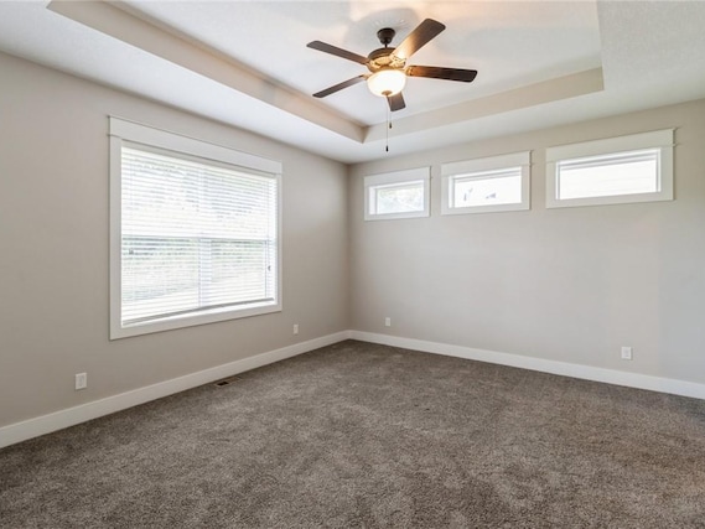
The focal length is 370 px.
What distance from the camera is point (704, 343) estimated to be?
343 cm

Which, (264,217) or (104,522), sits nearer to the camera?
(104,522)

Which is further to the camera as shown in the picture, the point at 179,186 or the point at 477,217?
the point at 477,217

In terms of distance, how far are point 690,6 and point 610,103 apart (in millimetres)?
1442

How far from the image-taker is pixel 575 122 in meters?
3.94

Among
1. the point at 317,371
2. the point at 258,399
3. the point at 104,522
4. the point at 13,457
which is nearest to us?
the point at 104,522

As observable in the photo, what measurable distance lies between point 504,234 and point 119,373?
423 cm

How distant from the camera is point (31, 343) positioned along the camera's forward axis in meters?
2.58

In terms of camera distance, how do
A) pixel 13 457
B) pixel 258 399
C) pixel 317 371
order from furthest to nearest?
pixel 317 371 > pixel 258 399 > pixel 13 457

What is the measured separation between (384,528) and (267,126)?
371cm

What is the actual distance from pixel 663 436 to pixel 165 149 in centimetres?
466

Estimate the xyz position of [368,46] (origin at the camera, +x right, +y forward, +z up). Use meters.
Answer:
(0.12, 2.85, 1.69)

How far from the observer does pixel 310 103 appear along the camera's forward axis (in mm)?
3829

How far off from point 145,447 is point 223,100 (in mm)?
2873

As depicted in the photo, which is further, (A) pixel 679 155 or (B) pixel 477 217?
(B) pixel 477 217

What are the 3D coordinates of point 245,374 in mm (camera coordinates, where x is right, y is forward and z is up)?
(-1174, 3991, -1209)

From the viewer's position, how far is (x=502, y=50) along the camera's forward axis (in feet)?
9.56

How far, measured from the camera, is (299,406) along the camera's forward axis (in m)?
3.16

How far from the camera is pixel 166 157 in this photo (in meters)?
3.42

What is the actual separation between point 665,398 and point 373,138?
3.95m

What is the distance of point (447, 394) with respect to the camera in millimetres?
3475

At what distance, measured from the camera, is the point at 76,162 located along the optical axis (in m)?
2.81

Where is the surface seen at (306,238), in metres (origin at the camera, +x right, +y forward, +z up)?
(-0.63, 4.97, 0.36)
